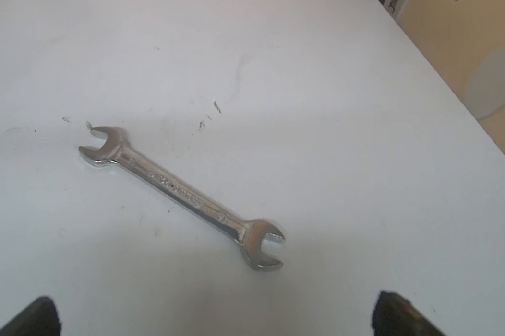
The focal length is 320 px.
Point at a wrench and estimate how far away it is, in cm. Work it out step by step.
Position in the image: (247, 231)
Endpoints: (104, 143), (261, 245)
Size in the image = √((261 - 104)² + (245 - 143)²) = 187 px
Real size ≈ 11.8 cm
Depth = focal length × real size / size in the image = 320 × 11.8 / 187 = 20.2 cm
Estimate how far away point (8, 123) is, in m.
0.23
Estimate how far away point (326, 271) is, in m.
0.18
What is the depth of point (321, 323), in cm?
16.6
